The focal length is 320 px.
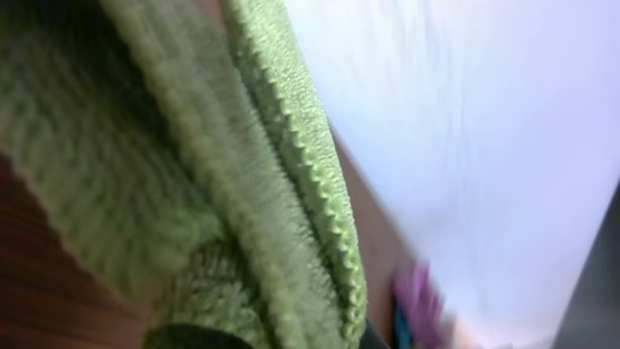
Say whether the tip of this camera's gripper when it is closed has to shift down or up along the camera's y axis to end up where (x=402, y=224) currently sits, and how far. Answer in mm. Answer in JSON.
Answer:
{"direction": "down", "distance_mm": 68}

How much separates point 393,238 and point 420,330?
0.172m

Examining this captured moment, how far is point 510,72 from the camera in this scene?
35.3 cm

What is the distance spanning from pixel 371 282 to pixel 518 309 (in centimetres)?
77.6

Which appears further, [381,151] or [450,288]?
[450,288]

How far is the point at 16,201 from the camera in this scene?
120mm

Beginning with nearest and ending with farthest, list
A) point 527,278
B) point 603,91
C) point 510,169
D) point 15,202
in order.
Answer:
point 15,202 → point 603,91 → point 510,169 → point 527,278

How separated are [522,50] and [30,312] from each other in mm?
437

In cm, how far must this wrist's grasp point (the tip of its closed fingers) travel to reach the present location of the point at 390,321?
50.1

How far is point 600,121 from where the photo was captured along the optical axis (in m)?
0.400

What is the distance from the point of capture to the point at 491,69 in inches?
13.85

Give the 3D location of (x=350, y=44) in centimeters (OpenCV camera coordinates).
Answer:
(4.0, -14.0, 33.6)

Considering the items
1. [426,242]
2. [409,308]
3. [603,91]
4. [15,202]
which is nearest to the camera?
[15,202]

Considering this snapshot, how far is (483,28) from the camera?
1.041ft

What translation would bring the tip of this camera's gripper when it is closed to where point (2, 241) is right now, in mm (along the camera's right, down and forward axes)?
(-113, -9, 19)

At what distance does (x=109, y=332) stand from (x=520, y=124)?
474 millimetres

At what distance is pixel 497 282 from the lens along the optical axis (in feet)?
2.747

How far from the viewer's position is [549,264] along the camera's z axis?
73.7cm

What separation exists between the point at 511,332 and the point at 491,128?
1025 mm

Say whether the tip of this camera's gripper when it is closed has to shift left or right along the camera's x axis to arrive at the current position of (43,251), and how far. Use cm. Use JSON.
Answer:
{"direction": "left", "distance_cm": 10.7}

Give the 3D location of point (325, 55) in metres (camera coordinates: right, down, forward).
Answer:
(0.013, -0.131, 0.346)

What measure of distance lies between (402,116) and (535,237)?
456 millimetres

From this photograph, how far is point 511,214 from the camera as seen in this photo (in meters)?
0.583

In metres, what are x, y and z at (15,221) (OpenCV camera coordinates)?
(-0.113, 0.018, 0.118)

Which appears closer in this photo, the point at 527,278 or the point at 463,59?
the point at 463,59

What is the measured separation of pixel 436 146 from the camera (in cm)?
45.6

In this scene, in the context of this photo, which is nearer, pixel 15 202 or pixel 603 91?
pixel 15 202
